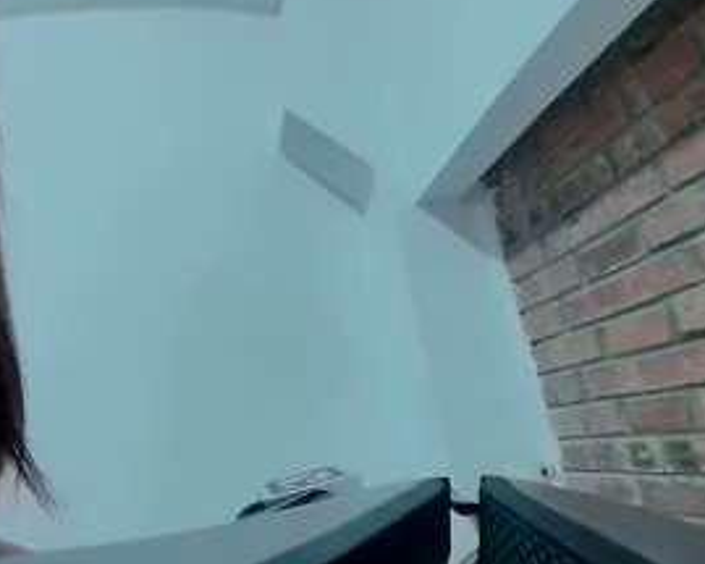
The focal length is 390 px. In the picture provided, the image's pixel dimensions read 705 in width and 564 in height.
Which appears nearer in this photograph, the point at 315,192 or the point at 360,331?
the point at 360,331

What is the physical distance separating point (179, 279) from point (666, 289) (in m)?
0.751

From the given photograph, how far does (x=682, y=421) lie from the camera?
36.0 cm

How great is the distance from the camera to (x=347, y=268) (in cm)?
71.9

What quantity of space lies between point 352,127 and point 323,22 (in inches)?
13.09

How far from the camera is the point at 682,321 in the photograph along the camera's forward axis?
0.361m

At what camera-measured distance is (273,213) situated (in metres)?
0.745

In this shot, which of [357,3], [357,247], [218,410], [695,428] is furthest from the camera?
[357,3]

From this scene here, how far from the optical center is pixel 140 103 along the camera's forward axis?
0.803 metres

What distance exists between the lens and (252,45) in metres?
0.871

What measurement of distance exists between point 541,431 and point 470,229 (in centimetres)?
40.9

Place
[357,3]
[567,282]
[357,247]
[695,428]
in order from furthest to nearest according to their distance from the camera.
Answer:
[357,3] → [357,247] → [567,282] → [695,428]

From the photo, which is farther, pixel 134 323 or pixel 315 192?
pixel 315 192

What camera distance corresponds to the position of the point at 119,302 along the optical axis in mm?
681

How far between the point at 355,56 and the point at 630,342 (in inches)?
32.70

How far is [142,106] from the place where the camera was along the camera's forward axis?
803mm

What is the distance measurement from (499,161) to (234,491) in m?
0.744

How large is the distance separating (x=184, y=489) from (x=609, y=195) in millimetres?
782

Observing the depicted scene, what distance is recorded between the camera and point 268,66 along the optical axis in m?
0.853

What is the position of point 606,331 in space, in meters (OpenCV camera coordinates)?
(0.359, 0.073, 0.483)

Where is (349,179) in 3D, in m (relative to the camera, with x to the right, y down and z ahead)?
(-0.009, -0.198, 0.772)

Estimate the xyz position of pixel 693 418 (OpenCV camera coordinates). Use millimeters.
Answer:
(401, 172, 345)
